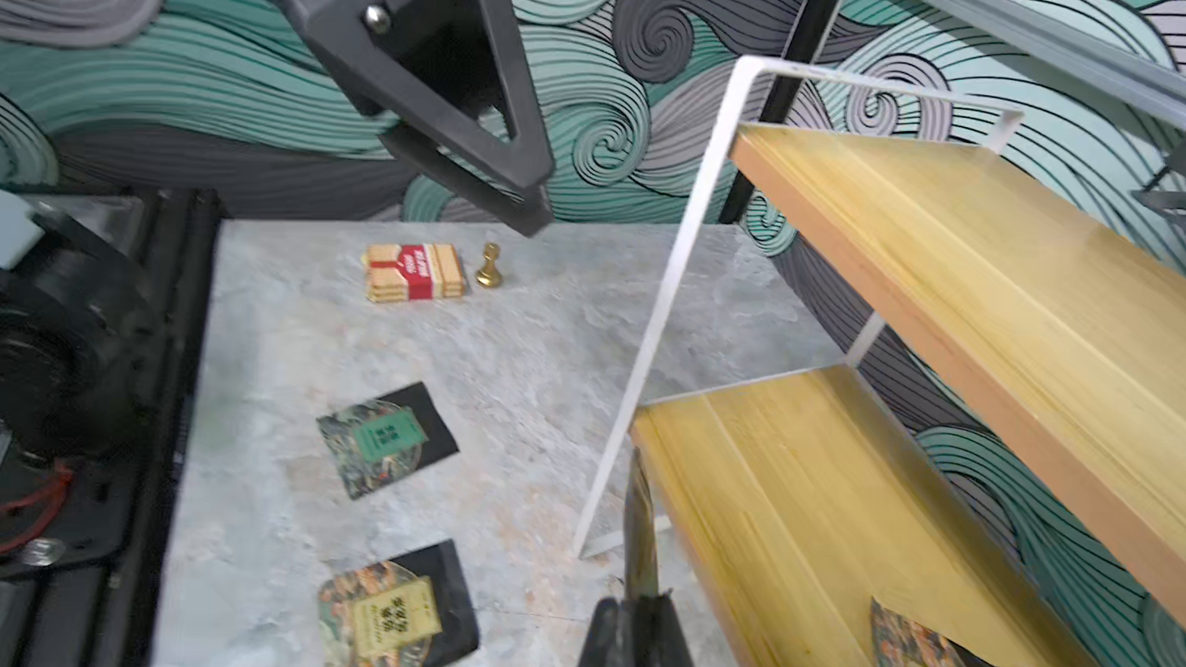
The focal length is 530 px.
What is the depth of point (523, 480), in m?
0.450
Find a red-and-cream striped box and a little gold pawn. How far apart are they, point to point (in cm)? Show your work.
Red-and-cream striped box: pixel (416, 273), depth ≈ 56.3 cm
Little gold pawn: pixel (489, 266), depth ≈ 58.9 cm
Offset across the image ≈ 7.3 cm
Depth offset = 58.9 − 56.3 = 2.6 cm
Total distance = √(offset across the image² + depth offset²) = √(7.3² + 2.6²) = 7.7 cm
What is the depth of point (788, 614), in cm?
25.7
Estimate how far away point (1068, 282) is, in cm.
19.0
